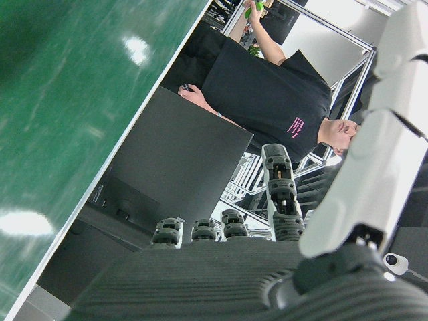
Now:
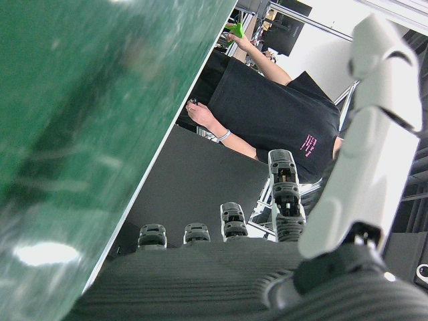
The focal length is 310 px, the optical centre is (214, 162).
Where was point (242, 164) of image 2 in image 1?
[231, 130]
